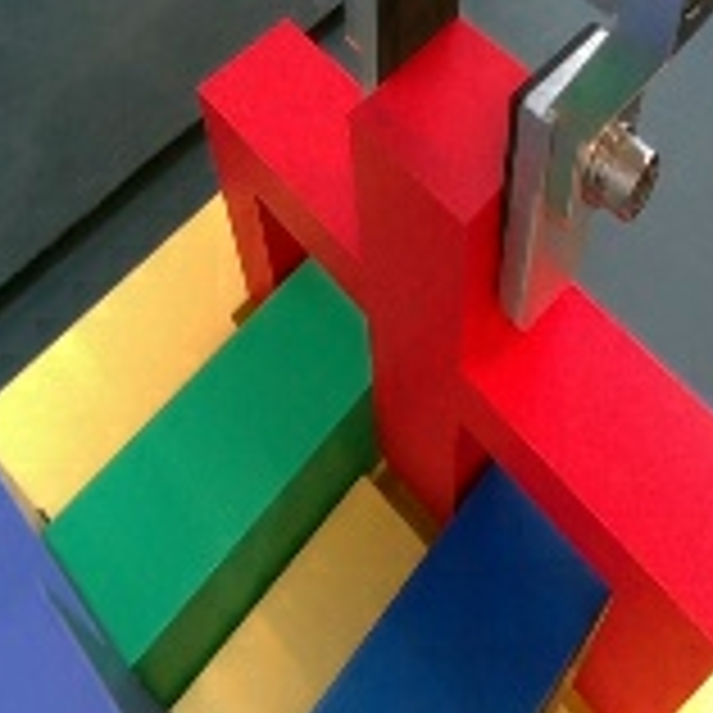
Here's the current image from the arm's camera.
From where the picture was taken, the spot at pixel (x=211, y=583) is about 17.5cm away.
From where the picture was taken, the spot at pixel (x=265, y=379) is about 19.4cm away.
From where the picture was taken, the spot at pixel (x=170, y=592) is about 17.1cm away.
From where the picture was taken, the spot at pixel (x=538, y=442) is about 13.4cm away.
